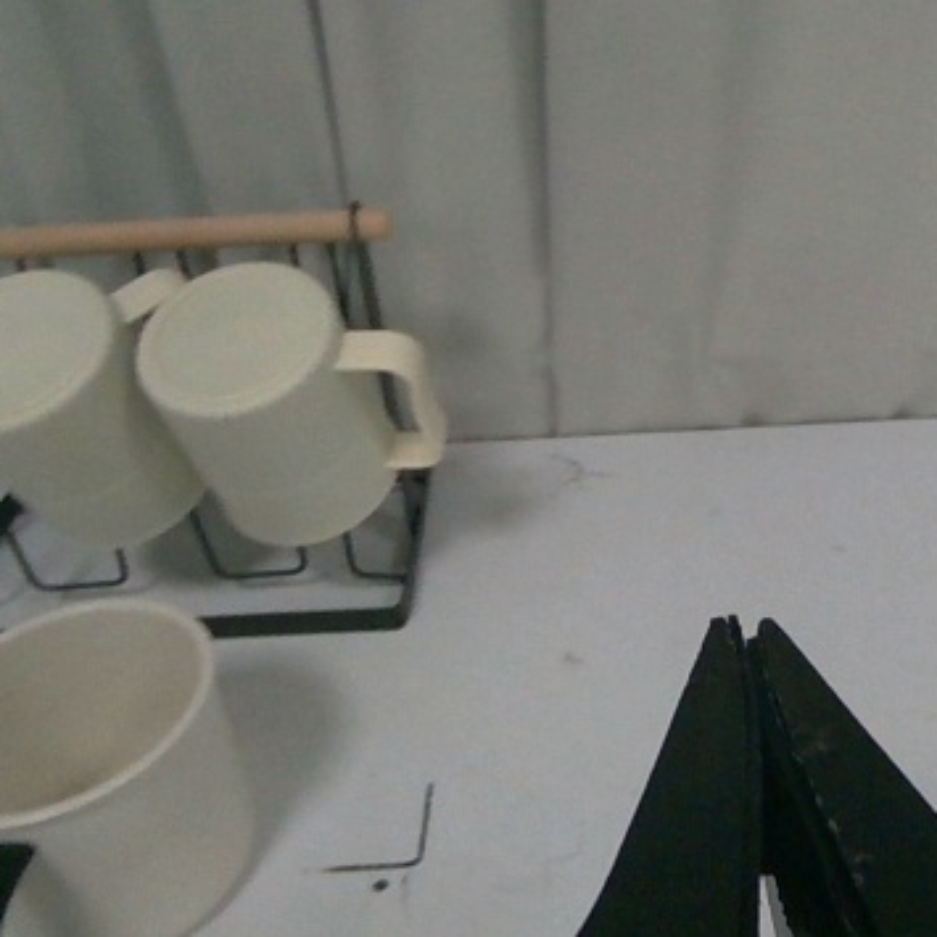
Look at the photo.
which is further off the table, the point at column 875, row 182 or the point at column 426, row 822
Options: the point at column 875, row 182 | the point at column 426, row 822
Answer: the point at column 875, row 182
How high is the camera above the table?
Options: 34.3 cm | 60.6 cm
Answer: 34.3 cm
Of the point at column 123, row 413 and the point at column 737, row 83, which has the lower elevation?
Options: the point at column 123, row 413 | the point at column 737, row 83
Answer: the point at column 123, row 413
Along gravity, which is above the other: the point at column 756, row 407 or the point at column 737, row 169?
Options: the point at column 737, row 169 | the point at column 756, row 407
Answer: the point at column 737, row 169
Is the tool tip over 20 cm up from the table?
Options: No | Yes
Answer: Yes
